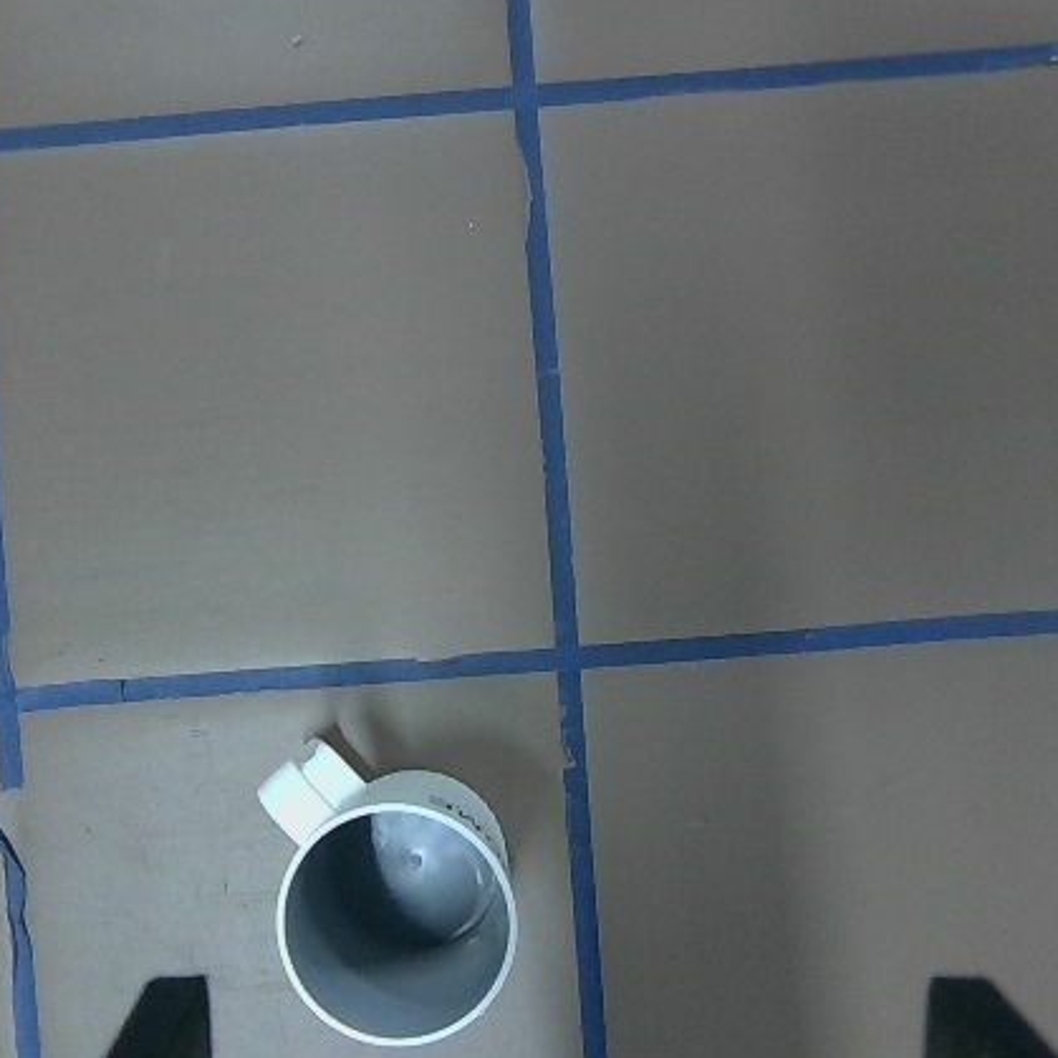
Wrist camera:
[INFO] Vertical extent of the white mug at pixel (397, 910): 9 cm
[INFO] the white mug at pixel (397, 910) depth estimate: 50 cm
